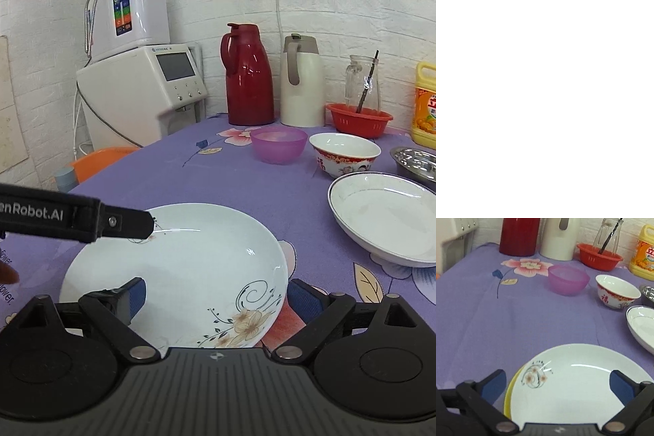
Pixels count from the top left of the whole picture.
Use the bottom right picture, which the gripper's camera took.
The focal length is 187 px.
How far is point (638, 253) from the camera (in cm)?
70.8
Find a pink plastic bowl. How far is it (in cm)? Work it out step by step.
Position in the image: (568, 282)
Edges: (548, 274), (585, 286)
Size in pixels = √((585 − 548)² + (286 − 274)²) = 39 px
True size ≈ 8.9 cm
Depth = focal length × true size ÷ size in pixels = 187 × 8.9 ÷ 39 = 42.7 cm
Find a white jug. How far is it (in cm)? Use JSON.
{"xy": [563, 227], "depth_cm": 55.0}
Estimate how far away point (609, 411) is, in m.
0.202
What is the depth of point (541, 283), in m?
0.446
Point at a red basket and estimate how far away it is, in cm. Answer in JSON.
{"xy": [599, 257], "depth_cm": 61.4}
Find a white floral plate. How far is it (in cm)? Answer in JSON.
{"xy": [580, 386], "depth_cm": 22.2}
